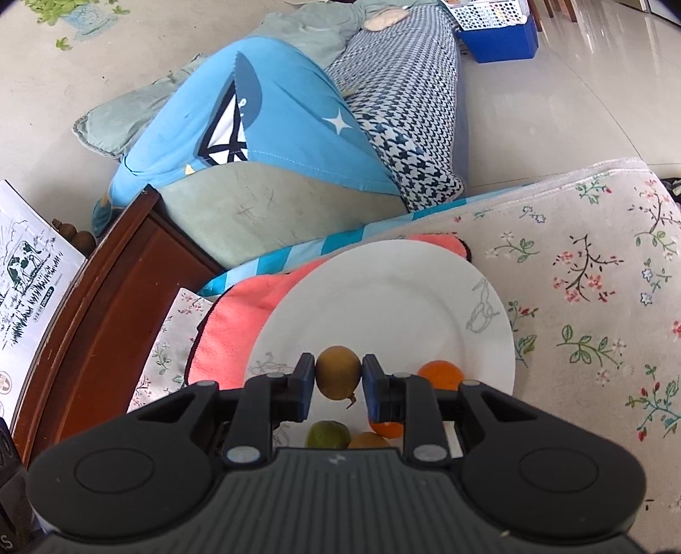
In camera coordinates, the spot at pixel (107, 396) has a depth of 31.8 cm.
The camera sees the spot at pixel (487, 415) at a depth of 6.7 cm.
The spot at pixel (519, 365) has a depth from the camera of 16.1 cm.
